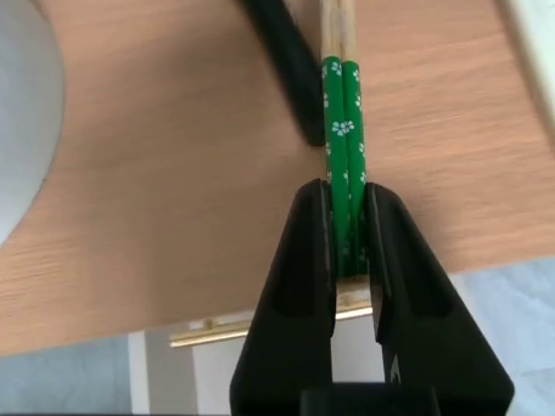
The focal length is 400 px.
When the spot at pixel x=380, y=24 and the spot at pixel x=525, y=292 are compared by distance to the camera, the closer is the spot at pixel x=380, y=24.
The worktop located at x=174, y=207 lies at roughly sixteen centimetres from the camera.
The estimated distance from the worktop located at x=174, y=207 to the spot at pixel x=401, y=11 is thirteen centimetres.
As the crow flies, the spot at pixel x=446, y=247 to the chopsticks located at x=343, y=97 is seven centimetres.
